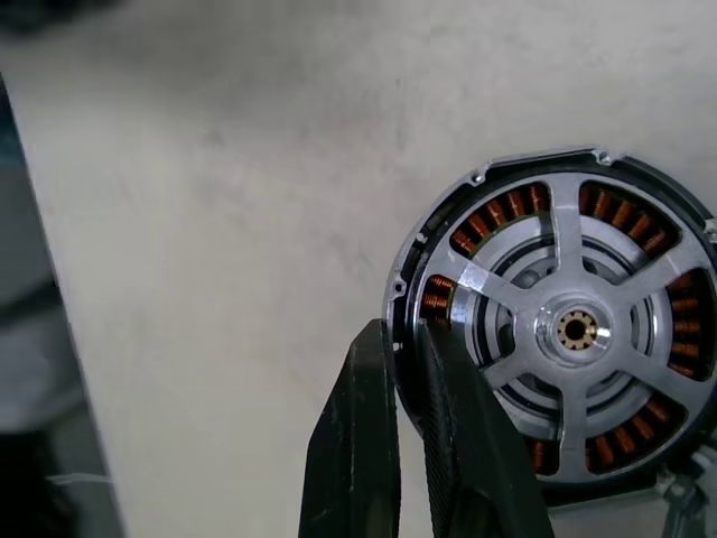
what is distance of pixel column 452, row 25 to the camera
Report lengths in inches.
7.0 inches.
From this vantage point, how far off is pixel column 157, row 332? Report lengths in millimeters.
187 millimeters.
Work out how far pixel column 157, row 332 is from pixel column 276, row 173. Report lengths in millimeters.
85 millimeters.
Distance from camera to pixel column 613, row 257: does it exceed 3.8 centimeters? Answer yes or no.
Yes.
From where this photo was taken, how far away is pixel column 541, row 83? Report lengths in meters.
0.167 meters.
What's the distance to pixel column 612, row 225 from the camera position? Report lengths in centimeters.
9.5 centimeters.
